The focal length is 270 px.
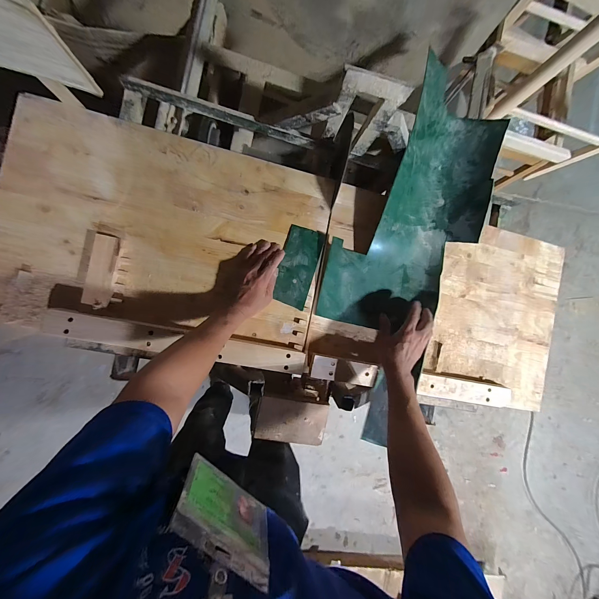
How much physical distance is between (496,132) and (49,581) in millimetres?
971

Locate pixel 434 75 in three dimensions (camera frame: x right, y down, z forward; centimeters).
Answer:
(30.7, -50.7, 60.6)

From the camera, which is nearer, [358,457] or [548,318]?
[548,318]

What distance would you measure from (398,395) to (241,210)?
506 mm

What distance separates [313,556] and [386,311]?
1.488 meters

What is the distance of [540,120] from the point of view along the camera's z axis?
1076mm

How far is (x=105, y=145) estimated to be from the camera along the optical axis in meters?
0.543

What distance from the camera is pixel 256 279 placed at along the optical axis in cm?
55.1

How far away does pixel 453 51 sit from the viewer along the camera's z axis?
3.311 ft

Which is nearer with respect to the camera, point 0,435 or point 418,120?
point 418,120

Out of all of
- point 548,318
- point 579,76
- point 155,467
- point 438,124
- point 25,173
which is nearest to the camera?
point 155,467

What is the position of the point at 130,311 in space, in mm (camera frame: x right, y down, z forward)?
(-351, 25, 555)

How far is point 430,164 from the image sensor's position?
25.92 inches

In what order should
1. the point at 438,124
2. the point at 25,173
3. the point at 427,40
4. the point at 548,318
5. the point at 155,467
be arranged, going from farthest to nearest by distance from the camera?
the point at 427,40 > the point at 548,318 > the point at 438,124 > the point at 25,173 > the point at 155,467

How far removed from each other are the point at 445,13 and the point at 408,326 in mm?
1143

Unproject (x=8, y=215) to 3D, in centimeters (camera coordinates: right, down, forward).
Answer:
(-55.9, -16.1, 51.1)

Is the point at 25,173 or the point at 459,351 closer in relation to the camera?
the point at 25,173

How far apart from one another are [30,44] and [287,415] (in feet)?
2.498

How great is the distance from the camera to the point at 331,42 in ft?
3.480

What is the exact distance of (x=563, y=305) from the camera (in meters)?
1.697

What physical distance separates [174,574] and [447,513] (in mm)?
349

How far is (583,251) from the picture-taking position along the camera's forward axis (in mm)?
1646

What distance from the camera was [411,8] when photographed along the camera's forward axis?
92.3 cm
